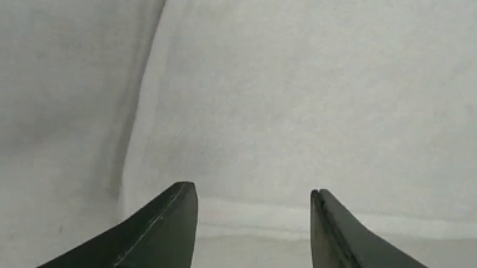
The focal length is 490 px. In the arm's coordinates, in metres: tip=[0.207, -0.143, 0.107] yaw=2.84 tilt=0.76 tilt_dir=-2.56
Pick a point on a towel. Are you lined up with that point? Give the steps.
Towel: at (396, 48)
Where the gripper would land if lowered straight down: (154, 123)
Error right in the image ≈ 0.142 m
Error up in the image ≈ 0.024 m
Image right, in the arm's axes = (cos(yaw), sin(yaw)) = (cos(2.84), sin(2.84)) = (-0.955, 0.297)
Image up, in the arm's axes = (-sin(yaw), cos(yaw)) = (-0.297, -0.955)
Move = error right · image right + error up · image up = 0.142 · (-0.955, 0.297) + 0.024 · (-0.297, -0.955) = (-0.143, 0.019) m
Goal = tip + move = (0.207, -0.143) + (-0.143, 0.019) = (0.064, -0.124) m
Length of the move = √((-0.143)² + 0.019²) = 0.144 m
Lined up (within 0.02 m)? 0.144 ≥ 0.02, so no
